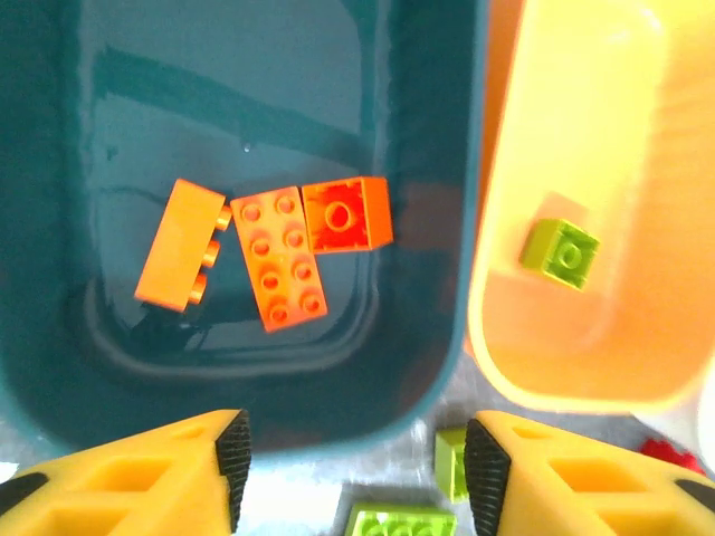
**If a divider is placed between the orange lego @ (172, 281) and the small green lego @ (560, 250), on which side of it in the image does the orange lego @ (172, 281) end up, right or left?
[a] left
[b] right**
a

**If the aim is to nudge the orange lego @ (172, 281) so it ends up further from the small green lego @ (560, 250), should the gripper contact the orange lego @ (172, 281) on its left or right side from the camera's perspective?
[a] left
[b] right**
b

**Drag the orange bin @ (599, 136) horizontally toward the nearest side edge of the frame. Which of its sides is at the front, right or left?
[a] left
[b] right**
b

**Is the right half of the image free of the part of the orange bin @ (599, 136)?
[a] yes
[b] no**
b

